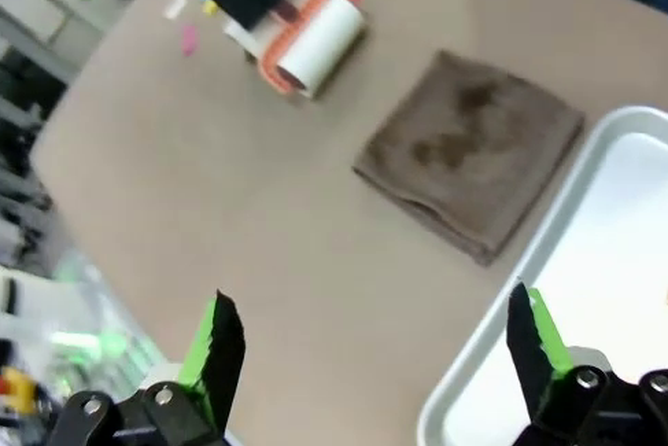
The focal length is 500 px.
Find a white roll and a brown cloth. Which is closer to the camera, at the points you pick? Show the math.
White roll: at (331, 33), depth ~ 52.0 cm
Brown cloth: at (468, 151), depth ~ 45.5 cm
Comparison: 45.5 < 52.0
Closer: brown cloth
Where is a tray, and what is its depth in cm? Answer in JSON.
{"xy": [660, 209], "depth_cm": 37.4}
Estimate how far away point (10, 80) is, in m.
2.012
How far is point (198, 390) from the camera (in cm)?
10.0
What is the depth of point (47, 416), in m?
0.665
